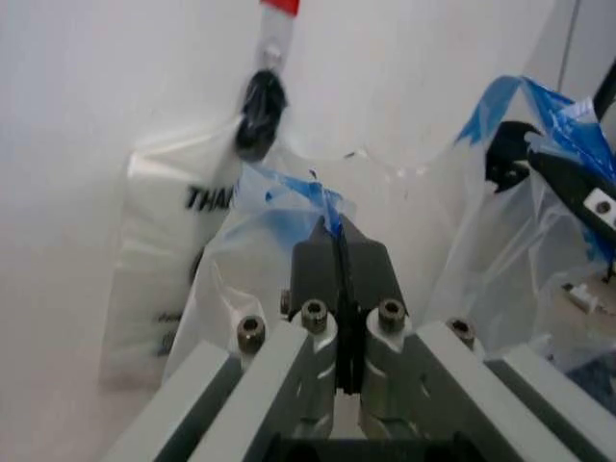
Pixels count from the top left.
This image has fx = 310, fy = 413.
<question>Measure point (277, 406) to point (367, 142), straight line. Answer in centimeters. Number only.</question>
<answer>48.7</answer>
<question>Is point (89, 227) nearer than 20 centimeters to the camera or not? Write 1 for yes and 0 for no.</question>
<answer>0</answer>
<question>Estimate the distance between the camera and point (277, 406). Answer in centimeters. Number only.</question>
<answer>6.5</answer>
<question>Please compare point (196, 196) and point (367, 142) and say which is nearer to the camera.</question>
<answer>point (196, 196)</answer>
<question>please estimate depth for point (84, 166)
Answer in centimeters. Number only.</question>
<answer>35.2</answer>
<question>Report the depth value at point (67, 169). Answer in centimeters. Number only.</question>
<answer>34.7</answer>
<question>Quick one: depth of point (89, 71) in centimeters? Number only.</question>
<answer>32.0</answer>
